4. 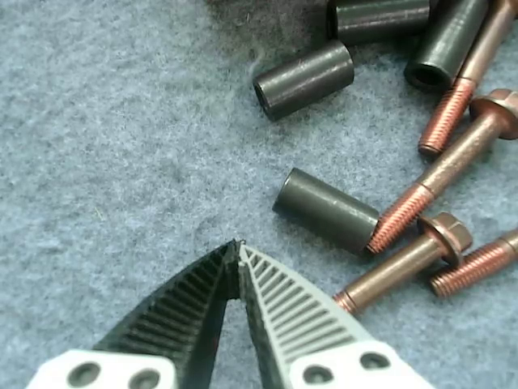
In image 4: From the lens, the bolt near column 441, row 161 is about 13.0 cm away.
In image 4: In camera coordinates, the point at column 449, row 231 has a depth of 12.1 cm.
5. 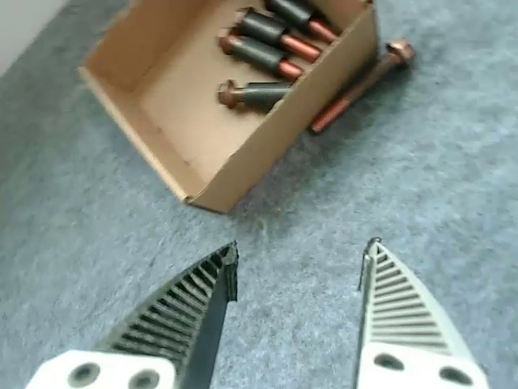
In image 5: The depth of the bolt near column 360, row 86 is 22.9 cm.
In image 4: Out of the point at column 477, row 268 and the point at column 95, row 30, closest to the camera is the point at column 477, row 268.
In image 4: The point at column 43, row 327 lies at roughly 13.7 cm from the camera.
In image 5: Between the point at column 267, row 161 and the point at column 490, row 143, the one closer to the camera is the point at column 490, row 143.
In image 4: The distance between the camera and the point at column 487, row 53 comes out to 13.4 cm.
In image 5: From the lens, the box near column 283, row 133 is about 22.8 cm away.
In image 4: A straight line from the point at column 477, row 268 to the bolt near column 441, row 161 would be 3.9 cm long.
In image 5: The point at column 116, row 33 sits 27.3 cm from the camera.
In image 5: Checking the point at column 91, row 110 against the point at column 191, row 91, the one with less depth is the point at column 191, row 91.
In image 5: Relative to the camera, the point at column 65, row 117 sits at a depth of 34.6 cm.
